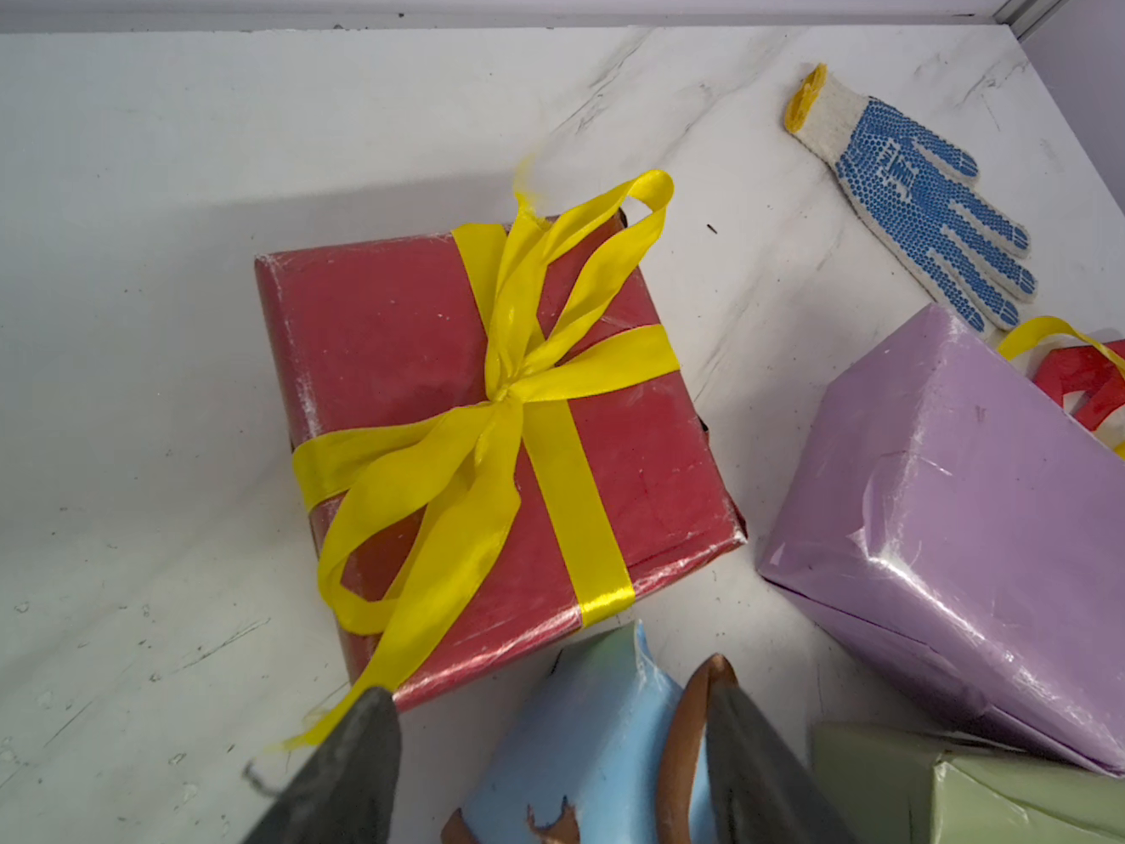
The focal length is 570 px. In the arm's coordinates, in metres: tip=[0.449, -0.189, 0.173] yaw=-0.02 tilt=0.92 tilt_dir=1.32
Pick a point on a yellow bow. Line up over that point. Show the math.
Yellow bow: at (511, 405)
Spot straight below the gripper: (454, 690)
Gap right in the image: about 0.000 m
Gap up in the image: about 0.078 m
Image right, in the arm's axes = (cos(yaw), sin(yaw)) = (cos(-0.02), sin(-0.02)) = (1.000, -0.020)
Image up, in the arm's axes = (-sin(yaw), cos(yaw)) = (0.020, 1.000)
Move = gap right * image right + gap up * image up = 0.000 * (1.000, -0.020) + 0.078 * (0.020, 1.000) = (0.002, 0.078) m
New position = tip + move = (0.449, -0.189) + (0.002, 0.078) = (0.451, -0.111) m
Distance to move = sqrt(0.002^2 + 0.078^2) = 0.078 m
Lined up before moving (within 0.02 m)? 0.078 >= 0.02, so no
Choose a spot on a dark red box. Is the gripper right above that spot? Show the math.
Dark red box: at (378, 316)
Spot straight below the gripper: (454, 690)
Gap right in the image: about -0.043 m
Gap up in the image: about 0.104 m
Image right, in the arm's axes = (cos(yaw), sin(yaw)) = (cos(-0.02), sin(-0.02)) = (1.000, -0.020)
Image up, in the arm's axes = (-sin(yaw), cos(yaw)) = (0.020, 1.000)
Move = gap right * image right + gap up * image up = -0.043 * (1.000, -0.020) + 0.104 * (0.020, 1.000) = (-0.041, 0.105) m
New position = tip + move = (0.449, -0.189) + (-0.041, 0.105) = (0.408, -0.084) m
Distance to move = sqrt((-0.041)^2 + 0.105^2) = 0.113 m
Lined up (within 0.02 m)? 0.113 >= 0.02, so no
